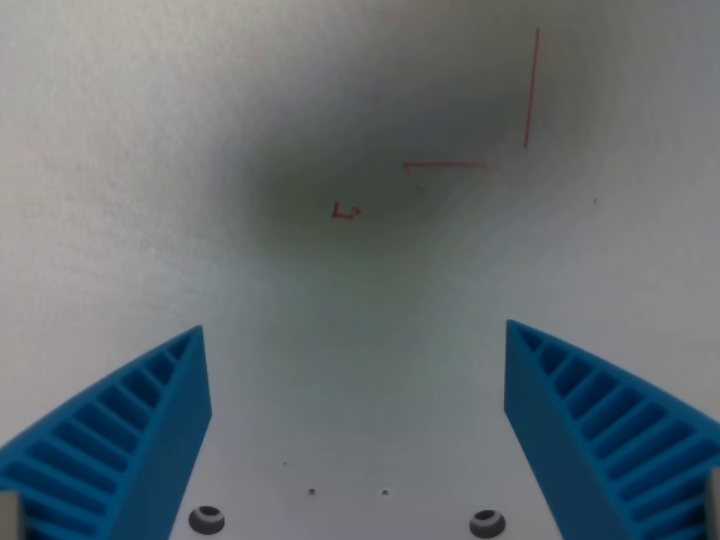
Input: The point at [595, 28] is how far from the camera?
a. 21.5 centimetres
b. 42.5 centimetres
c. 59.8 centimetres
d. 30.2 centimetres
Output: d
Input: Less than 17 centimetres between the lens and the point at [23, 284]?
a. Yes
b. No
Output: b
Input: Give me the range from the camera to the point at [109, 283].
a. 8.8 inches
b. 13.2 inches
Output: b
